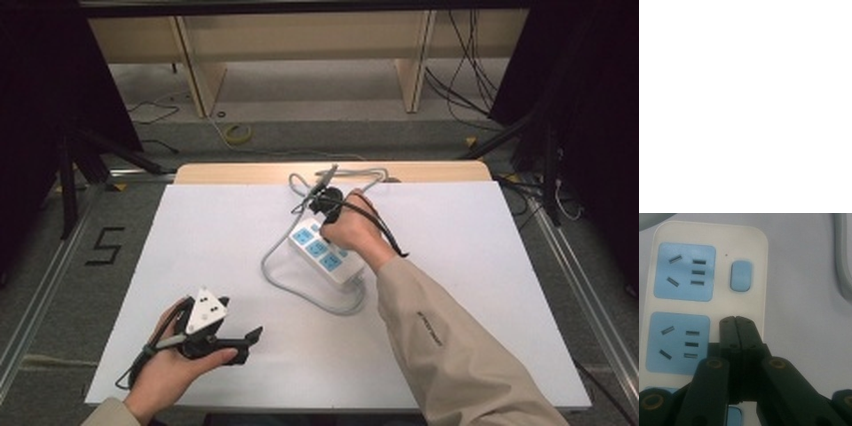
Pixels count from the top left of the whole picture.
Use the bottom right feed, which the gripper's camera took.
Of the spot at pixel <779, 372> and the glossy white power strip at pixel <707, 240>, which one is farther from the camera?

glossy white power strip at pixel <707, 240>

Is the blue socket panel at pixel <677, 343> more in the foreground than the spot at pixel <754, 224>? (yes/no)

Yes.

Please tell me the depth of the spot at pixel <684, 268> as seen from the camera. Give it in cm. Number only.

10.9

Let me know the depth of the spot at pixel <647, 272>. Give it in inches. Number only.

5.2

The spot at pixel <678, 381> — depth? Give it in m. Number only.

0.103

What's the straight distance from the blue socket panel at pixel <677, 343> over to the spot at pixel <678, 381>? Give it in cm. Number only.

2.1

